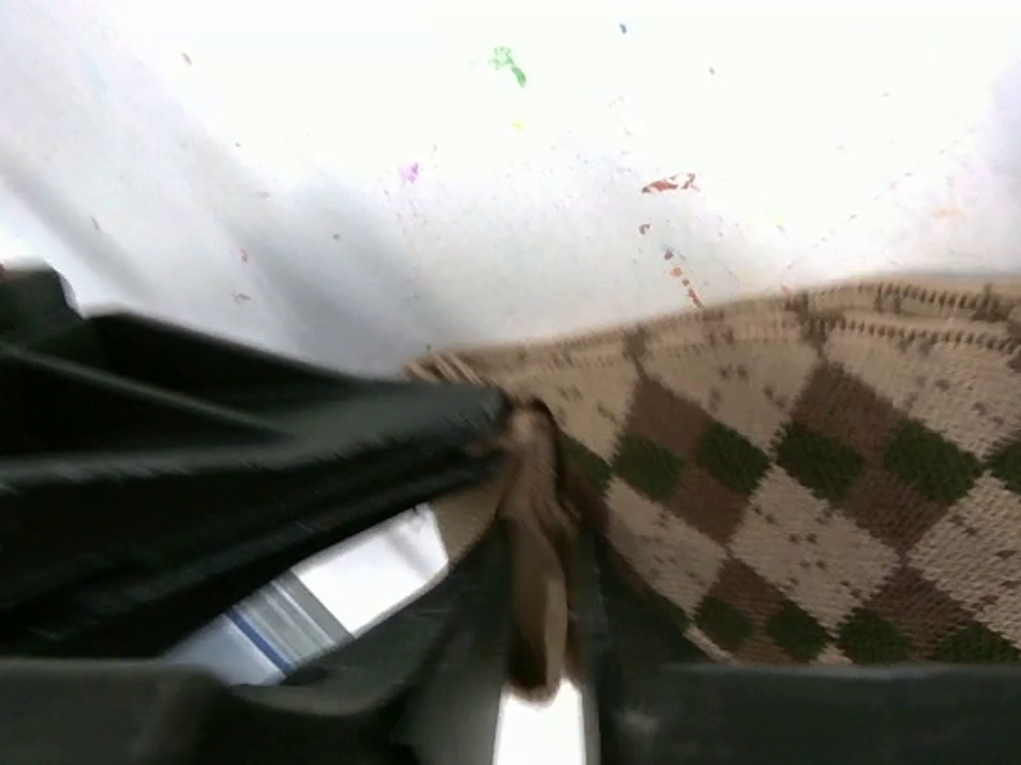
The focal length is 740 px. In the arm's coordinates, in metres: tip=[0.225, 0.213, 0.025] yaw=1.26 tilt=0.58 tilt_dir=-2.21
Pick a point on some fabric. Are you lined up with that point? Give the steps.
Fabric: pixel (869, 470)
Going straight down, the gripper lands at: (542, 540)
Offset right in the picture: about 0.054 m
Offset up in the picture: about 0.042 m
Picture right, in the arm's axes = (cos(yaw), sin(yaw)) = (cos(1.26), sin(1.26)) = (0.306, 0.952)
Picture up, in the arm's axes = (-sin(yaw), cos(yaw)) = (-0.952, 0.306)
Move = offset right * picture right + offset up * picture up = 0.054 * (0.306, 0.952) + 0.042 * (-0.952, 0.306) = (-0.023, 0.064) m
Target = tip + move = (0.225, 0.213) + (-0.023, 0.064) = (0.202, 0.277) m
Length of the move = sqrt((-0.023)^2 + 0.064^2) = 0.068 m
Lined up (within 0.02 m)? 0.068 >= 0.02, so no
